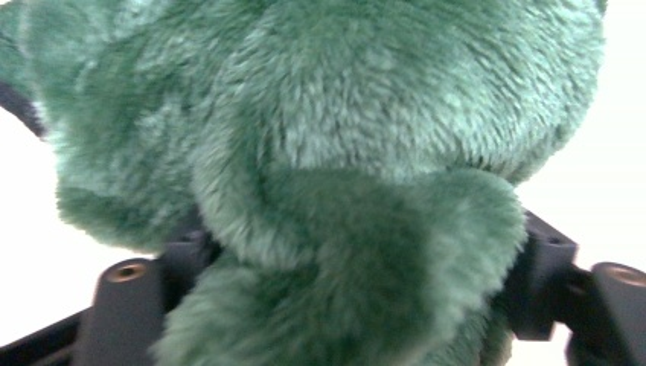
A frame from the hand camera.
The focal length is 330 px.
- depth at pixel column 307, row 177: 7.7 cm
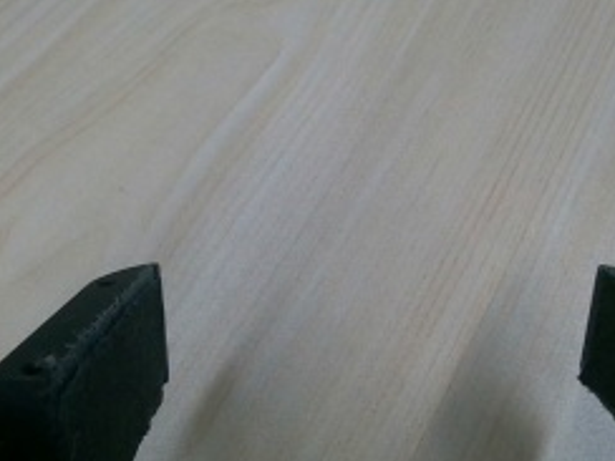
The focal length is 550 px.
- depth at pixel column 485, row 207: 13.5 cm
